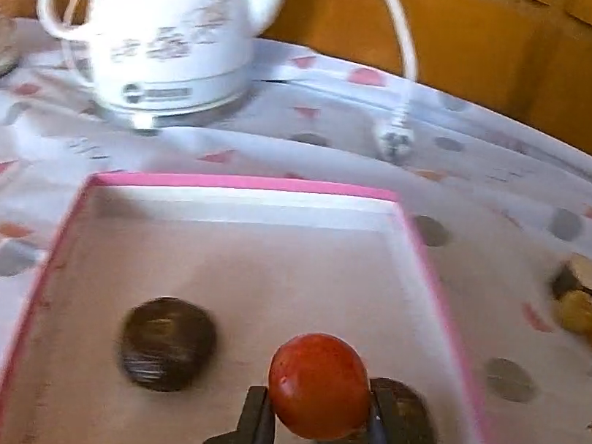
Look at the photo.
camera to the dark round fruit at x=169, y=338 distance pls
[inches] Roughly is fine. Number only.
7

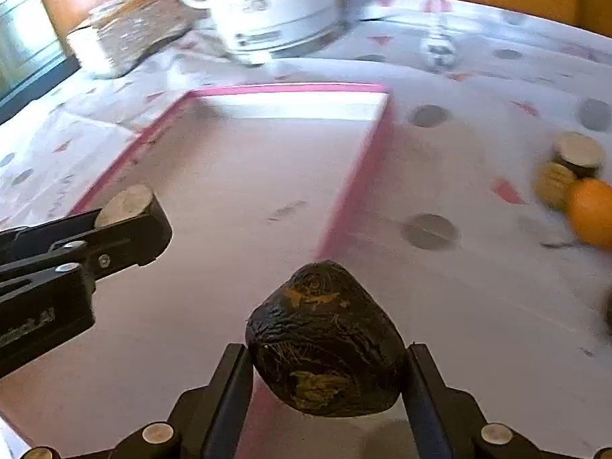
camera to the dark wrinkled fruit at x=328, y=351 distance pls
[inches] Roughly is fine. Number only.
4

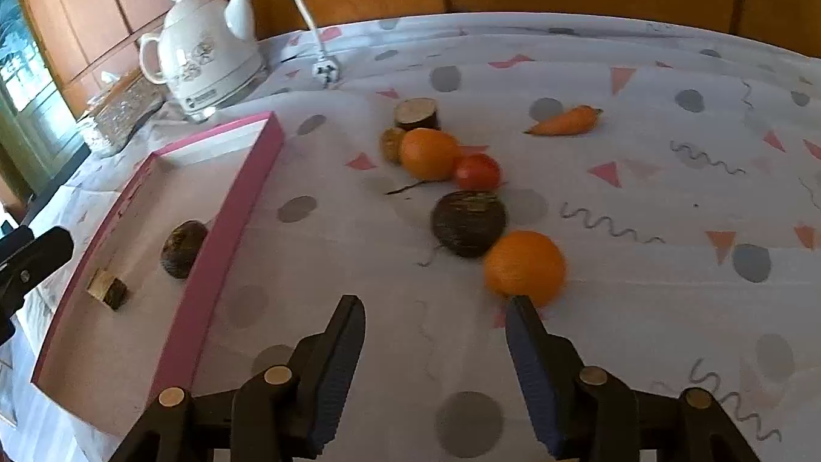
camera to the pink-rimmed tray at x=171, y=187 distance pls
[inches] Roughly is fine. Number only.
13

